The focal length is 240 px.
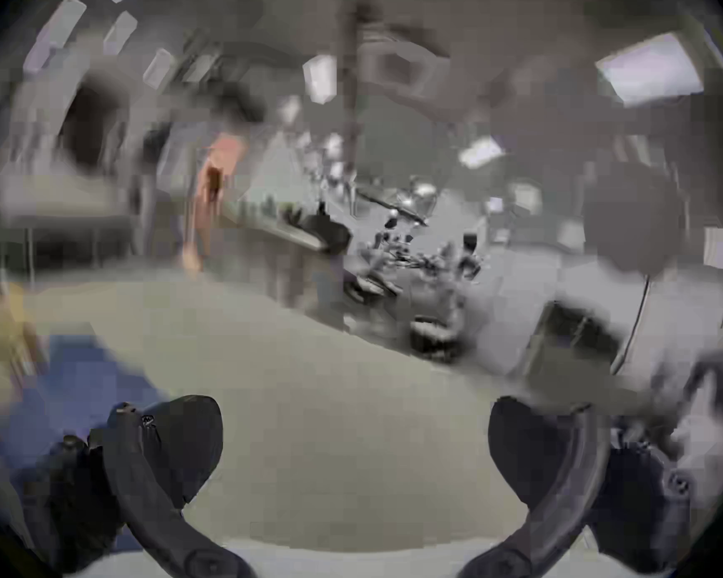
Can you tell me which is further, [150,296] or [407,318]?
[407,318]

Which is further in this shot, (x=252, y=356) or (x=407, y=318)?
(x=407, y=318)

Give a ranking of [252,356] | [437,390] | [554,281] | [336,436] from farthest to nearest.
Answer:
[554,281]
[437,390]
[252,356]
[336,436]

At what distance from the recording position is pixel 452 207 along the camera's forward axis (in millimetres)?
5685

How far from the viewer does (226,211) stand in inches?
74.09

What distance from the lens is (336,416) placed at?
0.529 meters

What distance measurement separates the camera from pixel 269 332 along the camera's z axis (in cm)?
85.1

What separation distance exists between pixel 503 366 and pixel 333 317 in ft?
7.634

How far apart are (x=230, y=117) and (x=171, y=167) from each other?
2295 mm

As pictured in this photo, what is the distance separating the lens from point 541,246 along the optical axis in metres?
2.541

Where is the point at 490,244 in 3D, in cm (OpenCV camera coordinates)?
(229.6, -77.8, 376.7)

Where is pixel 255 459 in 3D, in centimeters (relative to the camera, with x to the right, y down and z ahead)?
(-18.7, 30.9, 32.8)

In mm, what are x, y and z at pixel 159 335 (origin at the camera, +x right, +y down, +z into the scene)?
(-591, 143, 525)

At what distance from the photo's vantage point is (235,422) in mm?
393

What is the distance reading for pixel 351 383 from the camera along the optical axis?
706 millimetres

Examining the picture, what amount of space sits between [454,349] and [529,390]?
1.585m

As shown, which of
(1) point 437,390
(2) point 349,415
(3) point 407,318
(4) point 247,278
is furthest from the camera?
(3) point 407,318

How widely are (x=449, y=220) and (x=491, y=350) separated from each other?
151.43 inches

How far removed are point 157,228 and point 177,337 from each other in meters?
2.049

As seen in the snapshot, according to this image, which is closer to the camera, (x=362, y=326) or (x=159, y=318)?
(x=159, y=318)

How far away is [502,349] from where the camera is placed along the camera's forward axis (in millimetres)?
2808

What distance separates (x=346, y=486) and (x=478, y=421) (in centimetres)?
51.6

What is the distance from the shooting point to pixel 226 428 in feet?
1.202
